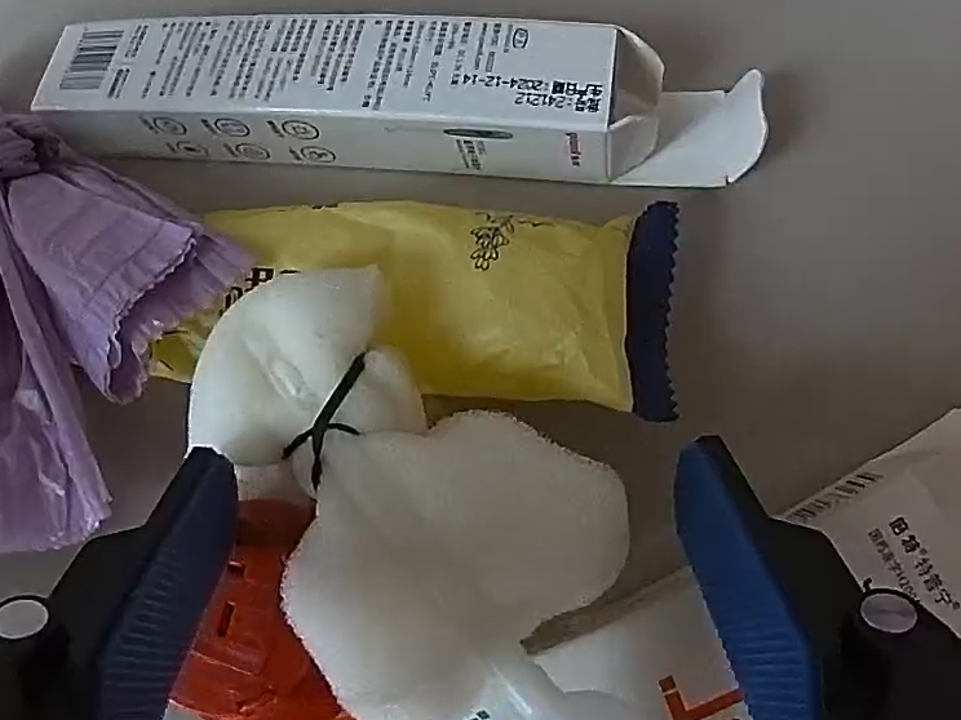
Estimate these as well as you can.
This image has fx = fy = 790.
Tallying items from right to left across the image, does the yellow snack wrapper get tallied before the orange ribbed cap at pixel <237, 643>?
yes
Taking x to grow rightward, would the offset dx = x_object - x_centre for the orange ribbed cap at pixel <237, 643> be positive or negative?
negative
